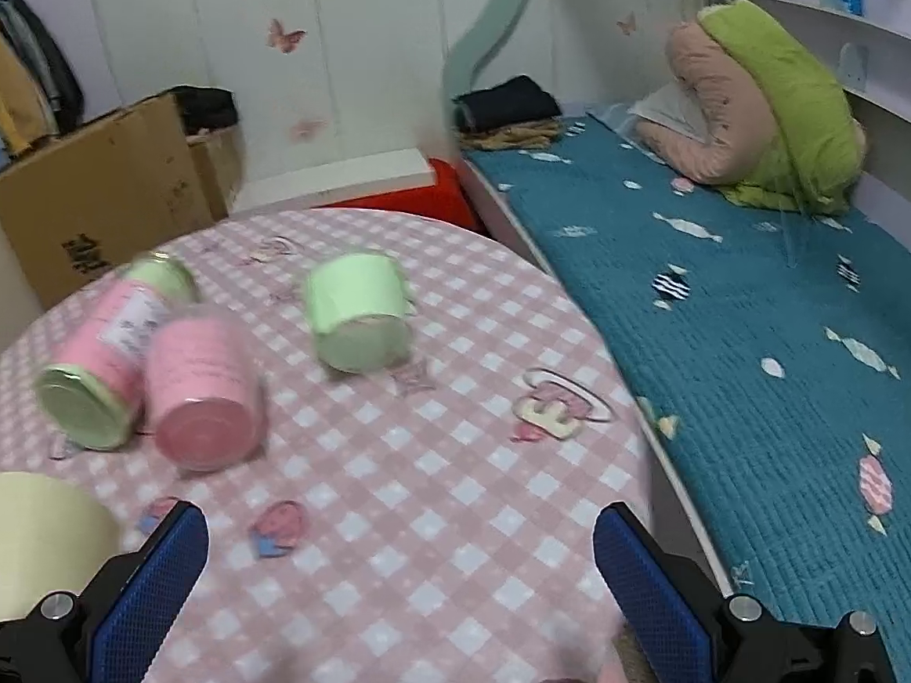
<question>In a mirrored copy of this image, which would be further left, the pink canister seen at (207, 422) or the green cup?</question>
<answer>The green cup</answer>
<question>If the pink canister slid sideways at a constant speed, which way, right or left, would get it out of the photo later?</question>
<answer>Right</answer>
